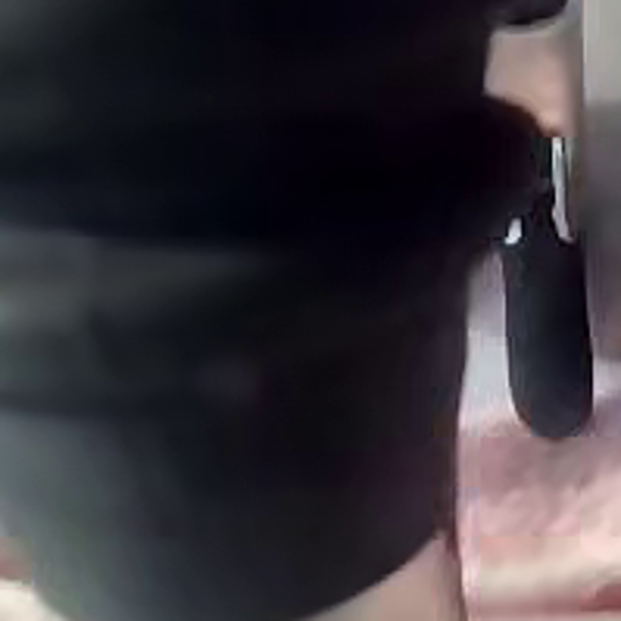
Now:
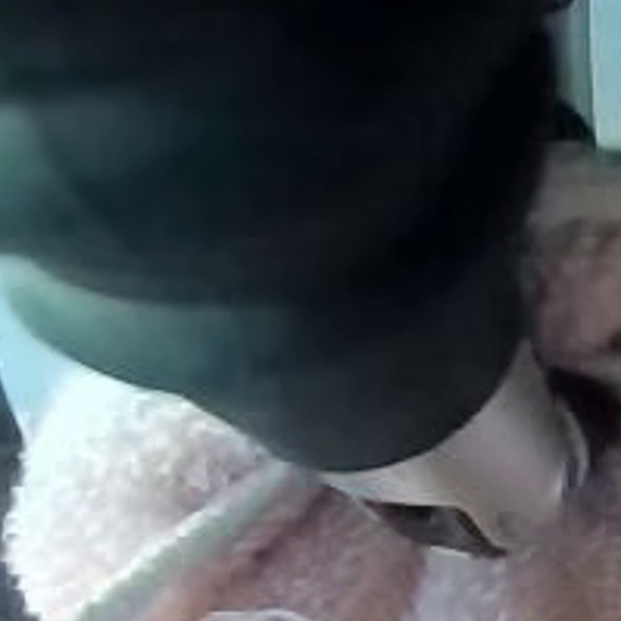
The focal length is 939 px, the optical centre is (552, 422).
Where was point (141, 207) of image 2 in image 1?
on the gripper
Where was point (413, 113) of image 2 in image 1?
on the gripper
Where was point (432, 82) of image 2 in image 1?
on the gripper
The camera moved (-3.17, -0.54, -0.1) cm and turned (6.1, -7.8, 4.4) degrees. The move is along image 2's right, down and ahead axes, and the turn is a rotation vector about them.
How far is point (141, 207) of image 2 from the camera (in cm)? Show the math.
Same point in image 1: it moves with the camera, so can't triangulate
Depth by eye ≈ 5.3 cm
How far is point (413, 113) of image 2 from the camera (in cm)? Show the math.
Same point in image 1: it moves with the camera, so can't triangulate
Depth by eye ≈ 5.8 cm
